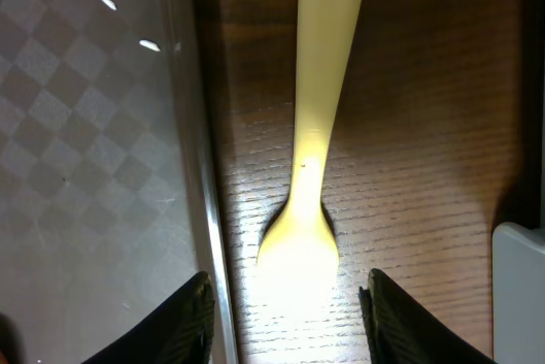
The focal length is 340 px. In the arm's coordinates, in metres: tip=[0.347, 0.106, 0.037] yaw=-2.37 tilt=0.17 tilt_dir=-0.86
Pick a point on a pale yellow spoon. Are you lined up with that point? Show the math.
Pale yellow spoon: pixel (299, 256)
Where the gripper would land: (282, 232)
Gap right in the image ~ 0.007 m
Gap up in the image ~ -0.012 m
Image right, in the arm's axes = (cos(yaw), sin(yaw)) = (cos(-2.37), sin(-2.37)) = (-0.717, -0.697)
Image up, in the arm's axes = (-sin(yaw), cos(yaw)) = (0.697, -0.717)
Move = gap right * image right + gap up * image up = 0.007 * (-0.717, -0.697) + (-0.012) * (0.697, -0.717) = (-0.013, 0.004) m
Target = tip + move = (0.347, 0.106) + (-0.013, 0.004) = (0.334, 0.110) m
Distance to move = sqrt((-0.013)**2 + 0.004**2) = 0.014 m
Lined up (within 0.02 m)? 0.014 < 0.02, so yes
